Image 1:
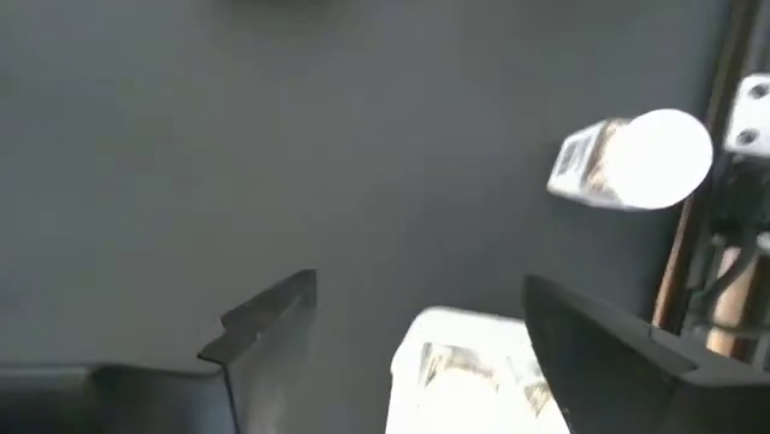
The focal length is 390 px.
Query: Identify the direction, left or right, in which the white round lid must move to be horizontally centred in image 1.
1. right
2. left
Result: 2.
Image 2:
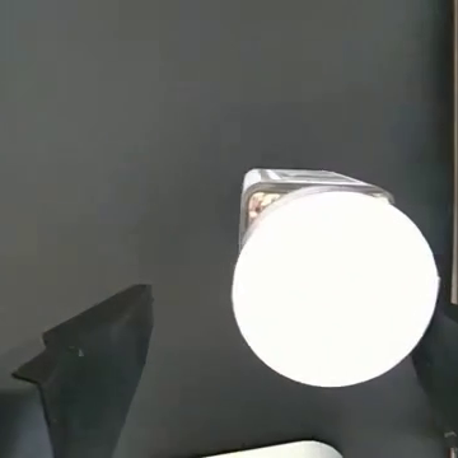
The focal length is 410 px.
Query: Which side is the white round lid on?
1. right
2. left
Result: 1.
